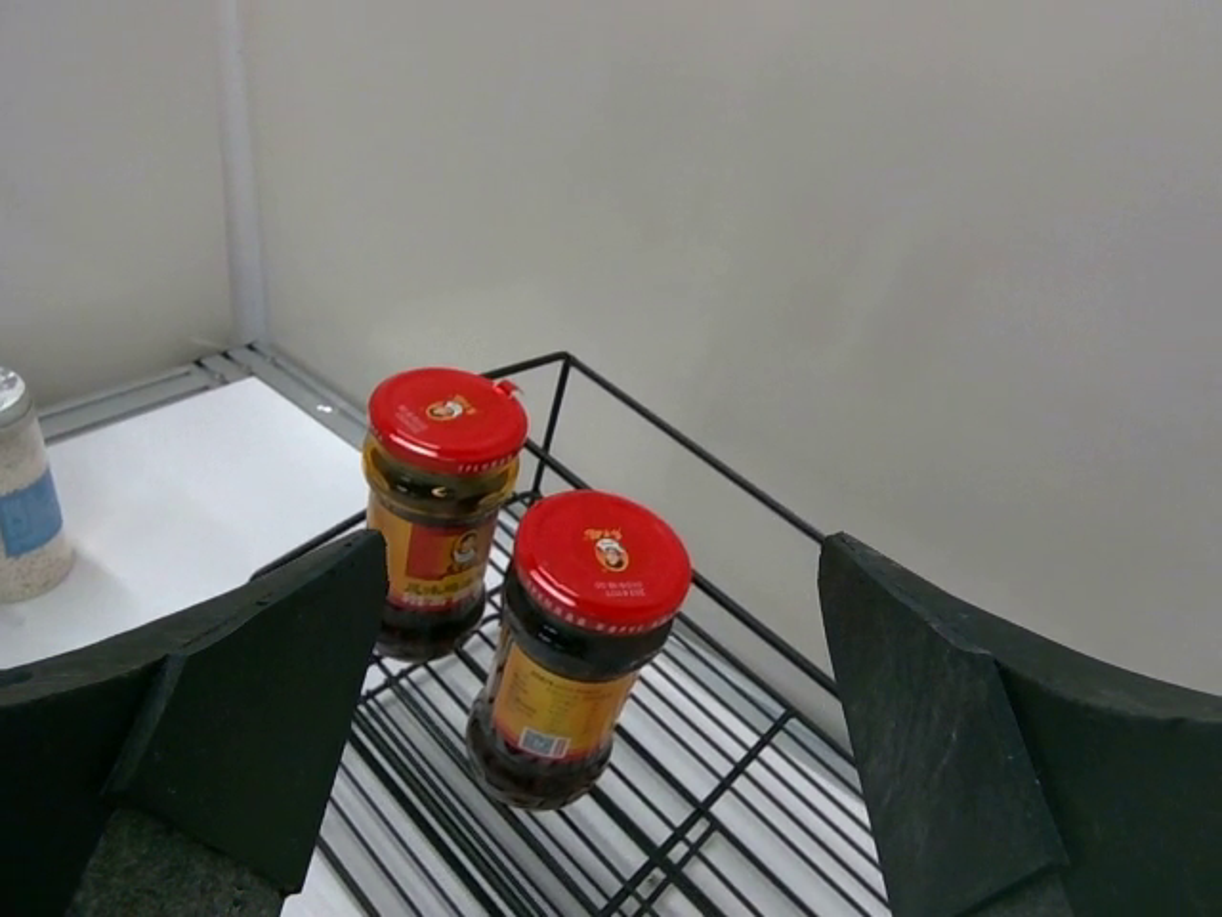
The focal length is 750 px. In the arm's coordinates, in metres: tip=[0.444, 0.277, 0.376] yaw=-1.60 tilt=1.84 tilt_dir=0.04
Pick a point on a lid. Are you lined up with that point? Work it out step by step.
Lid: at (600, 562)
Going straight down, the gripper lands: below the image
Gap right in the image: about 0.016 m
Gap up in the image: about 0.087 m
Image right, in the arm's axes = (cos(yaw), sin(yaw)) = (cos(-1.60), sin(-1.60)) = (-0.029, -1.000)
Image up, in the arm's axes = (-sin(yaw), cos(yaw)) = (1.000, -0.029)
Move = gap right * image right + gap up * image up = 0.016 * (-0.029, -1.000) + 0.087 * (1.000, -0.029) = (0.087, -0.019) m
New position = tip + move = (0.444, 0.277) + (0.087, -0.019) = (0.531, 0.258) m
Distance to move = sqrt(0.087^2 + (-0.019)^2) = 0.089 m
Lined up (within 0.02 m)? 0.089 >= 0.02, so no
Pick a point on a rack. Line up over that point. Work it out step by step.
Rack: at (728, 810)
Going straight down, the gripper lands: below the image
Gap right in the image: about 0.165 m
Gap up in the image: about 0.168 m
Image right, in the arm's axes = (cos(yaw), sin(yaw)) = (cos(-1.60), sin(-1.60)) = (-0.029, -1.000)
Image up, in the arm's axes = (-sin(yaw), cos(yaw)) = (1.000, -0.029)
Move = gap right * image right + gap up * image up = 0.165 * (-0.029, -1.000) + 0.168 * (1.000, -0.029) = (0.163, -0.170) m
New position = tip + move = (0.444, 0.277) + (0.163, -0.170) = (0.607, 0.107) m
Distance to move = sqrt(0.163^2 + (-0.170)^2) = 0.236 m
Already lined up (within 0.02 m)? 0.236 >= 0.02, so no
